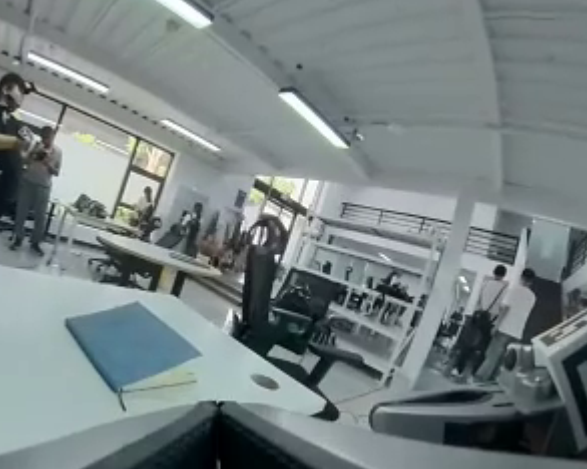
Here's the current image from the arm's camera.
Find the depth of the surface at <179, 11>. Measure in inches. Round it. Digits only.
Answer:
73
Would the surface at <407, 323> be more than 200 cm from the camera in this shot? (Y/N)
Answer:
Y.
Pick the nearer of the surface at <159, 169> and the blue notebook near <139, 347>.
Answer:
blue notebook near <139, 347>
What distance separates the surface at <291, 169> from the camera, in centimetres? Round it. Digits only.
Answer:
494
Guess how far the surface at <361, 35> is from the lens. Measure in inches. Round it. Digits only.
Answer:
91
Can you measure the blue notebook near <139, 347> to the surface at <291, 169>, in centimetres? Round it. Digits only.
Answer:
471
